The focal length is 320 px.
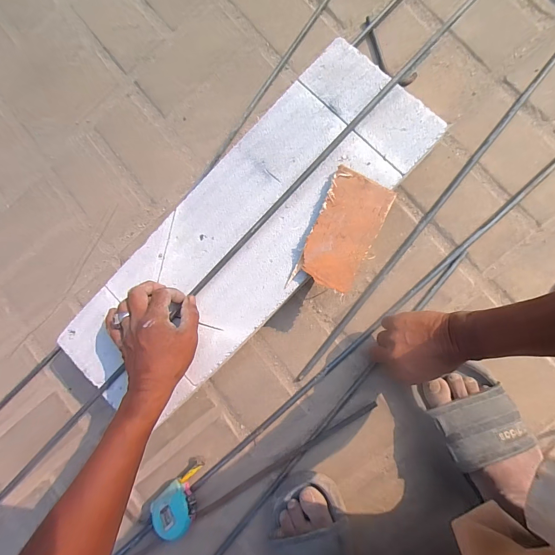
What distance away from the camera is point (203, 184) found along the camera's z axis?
45.6cm

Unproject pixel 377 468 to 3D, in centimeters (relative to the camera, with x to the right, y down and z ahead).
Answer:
(15.0, 28.7, 48.4)

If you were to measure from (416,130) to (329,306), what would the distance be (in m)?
0.274

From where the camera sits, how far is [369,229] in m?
0.426

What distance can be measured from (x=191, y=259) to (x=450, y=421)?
0.413 meters

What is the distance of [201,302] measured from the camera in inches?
17.83

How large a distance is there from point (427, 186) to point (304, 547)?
544 mm

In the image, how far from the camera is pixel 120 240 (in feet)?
1.813

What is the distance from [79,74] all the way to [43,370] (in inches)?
20.24

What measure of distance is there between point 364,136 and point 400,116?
53 mm

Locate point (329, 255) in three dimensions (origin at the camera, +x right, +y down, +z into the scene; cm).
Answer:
(6.9, -2.9, 42.5)

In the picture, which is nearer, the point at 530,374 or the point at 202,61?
the point at 530,374

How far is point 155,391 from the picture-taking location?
36.4 centimetres

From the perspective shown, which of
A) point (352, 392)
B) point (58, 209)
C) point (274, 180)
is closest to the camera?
point (274, 180)

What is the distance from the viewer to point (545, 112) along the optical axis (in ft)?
1.553

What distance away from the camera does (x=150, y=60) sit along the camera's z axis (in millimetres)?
538

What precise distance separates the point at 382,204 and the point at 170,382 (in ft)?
1.129

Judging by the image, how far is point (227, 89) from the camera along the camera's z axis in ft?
1.754

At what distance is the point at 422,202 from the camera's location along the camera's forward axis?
495 mm

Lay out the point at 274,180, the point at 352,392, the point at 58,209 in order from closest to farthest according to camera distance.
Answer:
the point at 274,180
the point at 352,392
the point at 58,209

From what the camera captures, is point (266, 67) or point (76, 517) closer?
point (76, 517)

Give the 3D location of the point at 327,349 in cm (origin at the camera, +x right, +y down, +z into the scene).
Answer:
(7.9, 11.3, 50.5)
